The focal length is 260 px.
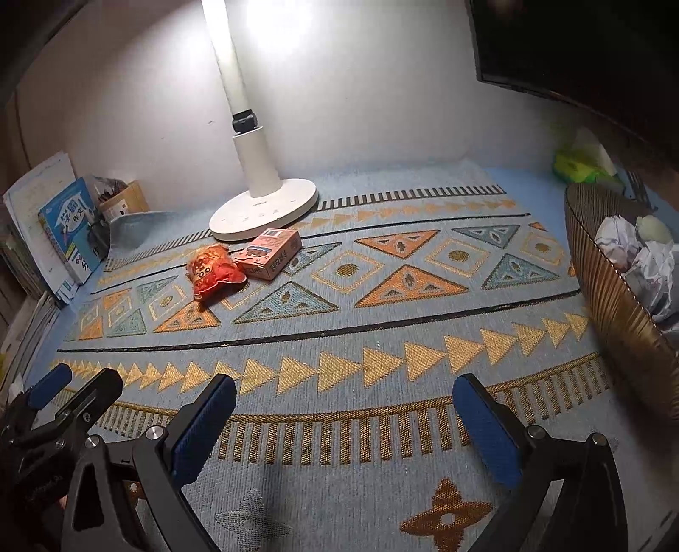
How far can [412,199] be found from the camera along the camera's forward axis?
0.973ft

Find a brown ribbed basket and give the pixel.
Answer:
(610, 297)

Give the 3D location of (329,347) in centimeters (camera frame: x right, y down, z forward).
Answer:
(-0.8, 3.1, 16.8)

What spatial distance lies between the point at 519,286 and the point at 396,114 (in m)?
0.319

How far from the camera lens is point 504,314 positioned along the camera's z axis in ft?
0.524

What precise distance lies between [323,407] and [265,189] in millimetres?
314

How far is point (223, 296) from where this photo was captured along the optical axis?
22.5cm

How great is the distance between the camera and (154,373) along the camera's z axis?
17.2 centimetres

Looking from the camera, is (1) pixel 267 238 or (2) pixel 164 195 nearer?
(1) pixel 267 238

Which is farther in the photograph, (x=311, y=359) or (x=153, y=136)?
(x=153, y=136)

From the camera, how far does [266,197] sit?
13.37 inches

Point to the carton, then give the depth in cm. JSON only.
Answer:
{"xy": [267, 252], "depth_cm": 22.6}

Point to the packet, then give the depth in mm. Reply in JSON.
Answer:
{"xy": [216, 270], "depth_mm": 220}

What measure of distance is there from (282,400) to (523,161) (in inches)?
20.87

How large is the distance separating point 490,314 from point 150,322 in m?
0.313

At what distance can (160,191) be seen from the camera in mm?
388

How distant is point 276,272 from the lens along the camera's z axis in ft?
0.755

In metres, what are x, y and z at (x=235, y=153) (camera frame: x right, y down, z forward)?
(-0.179, -0.246, 0.362)

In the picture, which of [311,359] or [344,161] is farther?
[344,161]

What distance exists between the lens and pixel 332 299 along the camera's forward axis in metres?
0.198
